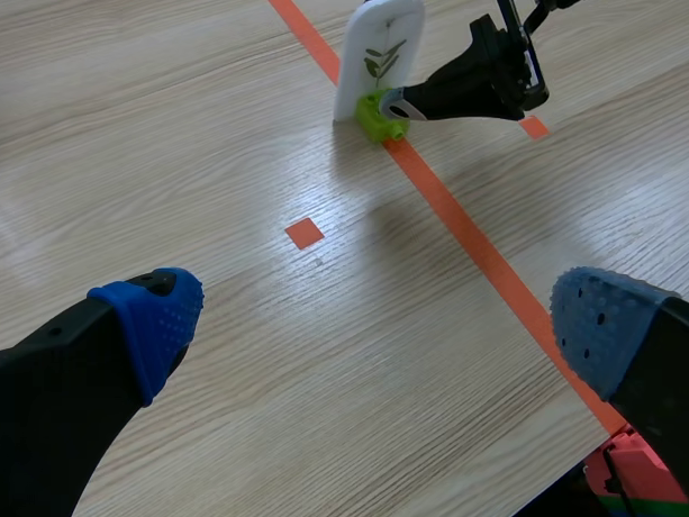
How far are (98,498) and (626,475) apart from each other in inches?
11.31

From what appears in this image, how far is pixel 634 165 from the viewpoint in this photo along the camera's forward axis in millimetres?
342

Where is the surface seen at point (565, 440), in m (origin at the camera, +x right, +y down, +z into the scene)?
(0.129, 0.106, 0.253)

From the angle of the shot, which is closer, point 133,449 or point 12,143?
point 133,449

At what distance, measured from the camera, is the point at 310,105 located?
34.7 cm

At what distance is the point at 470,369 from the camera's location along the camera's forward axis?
0.876 feet

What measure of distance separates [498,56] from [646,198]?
0.615 ft

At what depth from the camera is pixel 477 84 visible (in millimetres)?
243

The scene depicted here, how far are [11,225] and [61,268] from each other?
0.161ft

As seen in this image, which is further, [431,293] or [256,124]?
[256,124]

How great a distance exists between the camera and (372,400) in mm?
255

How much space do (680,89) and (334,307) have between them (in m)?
0.357

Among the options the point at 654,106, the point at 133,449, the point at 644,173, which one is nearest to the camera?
the point at 133,449

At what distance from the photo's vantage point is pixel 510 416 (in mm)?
256

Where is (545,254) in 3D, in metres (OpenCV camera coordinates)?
(0.138, -0.003, 0.304)

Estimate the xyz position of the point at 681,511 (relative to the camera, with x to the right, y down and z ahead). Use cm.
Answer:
(17.4, 13.1, 22.4)

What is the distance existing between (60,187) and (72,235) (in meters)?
0.041

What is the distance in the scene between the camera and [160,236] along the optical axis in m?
0.290

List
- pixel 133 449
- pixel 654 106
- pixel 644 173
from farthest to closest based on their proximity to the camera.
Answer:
pixel 654 106 > pixel 644 173 > pixel 133 449

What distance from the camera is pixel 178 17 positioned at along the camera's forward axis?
0.379 m

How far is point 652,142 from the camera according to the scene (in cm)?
35.3

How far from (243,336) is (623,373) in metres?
0.216

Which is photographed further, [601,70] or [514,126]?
[601,70]
